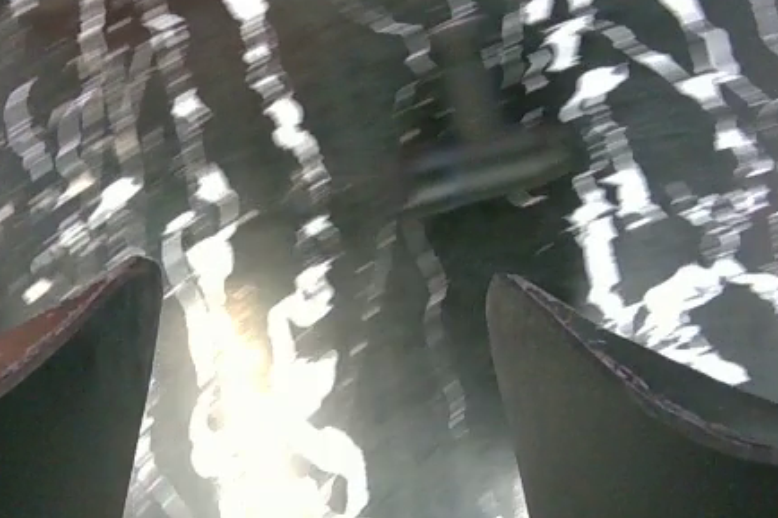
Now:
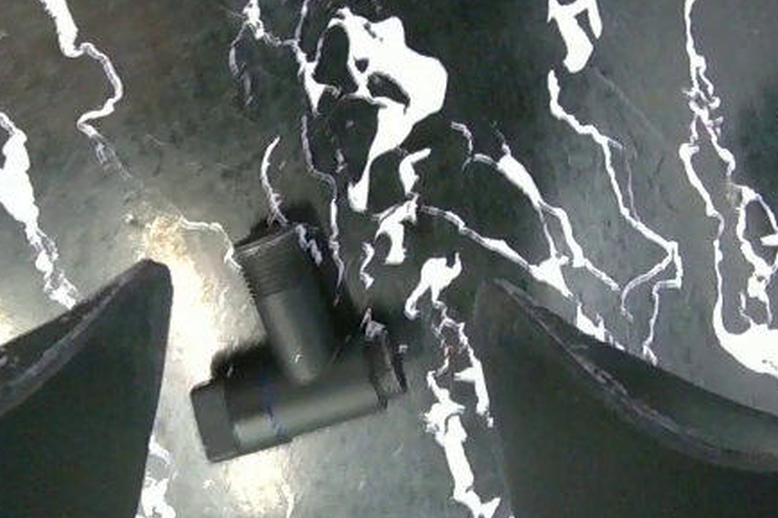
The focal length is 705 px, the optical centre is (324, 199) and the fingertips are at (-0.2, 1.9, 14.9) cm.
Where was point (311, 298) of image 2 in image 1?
[485, 94]
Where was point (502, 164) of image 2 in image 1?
out of view
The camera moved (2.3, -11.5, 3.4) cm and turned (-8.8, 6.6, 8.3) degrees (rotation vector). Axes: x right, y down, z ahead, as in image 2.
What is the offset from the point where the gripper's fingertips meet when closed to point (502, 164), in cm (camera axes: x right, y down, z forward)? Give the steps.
Match in image 1: out of view, so can't triangulate
Depth by eye ~ 20.8 cm
Right of the camera = (x - centre x) * depth / focal length = (502 - 324) * 20.8 / 705 = 5.3 cm
Down from the camera = (y - centre y) * depth / focal length = (164 - 199) * 20.8 / 705 = -1.0 cm
From the fingertips = (right, down, depth) - fingertips = (5.3, -1.0, 20.8) - (-0.2, 1.9, 14.9) = (5.5, -2.9, 5.9) cm
Is that point where the fingertips would close? no
